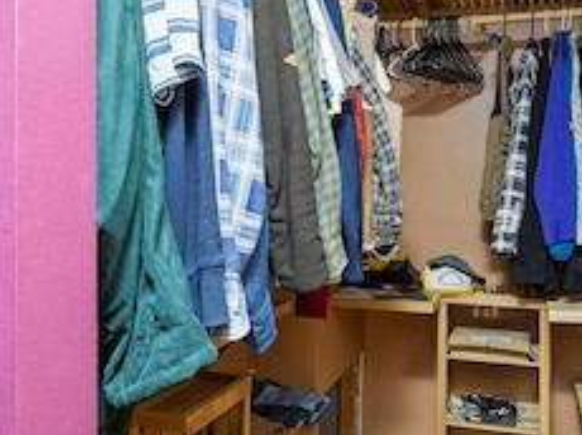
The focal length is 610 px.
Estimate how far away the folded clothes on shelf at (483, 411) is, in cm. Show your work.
Opposite edges: (447, 405), (518, 413)
Physical size ≈ 26.8 cm
Apparent size = √((518 - 447)² + (413 - 405)²) = 71 px
Depth = focal length × physical size / apparent size = 610 × 26.8 / 71 = 230.3 cm
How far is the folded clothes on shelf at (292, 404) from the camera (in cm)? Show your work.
Opposite edges: (251, 389), (330, 410)
Physical size ≈ 25.2 cm
Apparent size = √((330 - 251)² + (410 - 389)²) = 82 px
Depth = focal length × physical size / apparent size = 610 × 25.2 / 82 = 187.5 cm
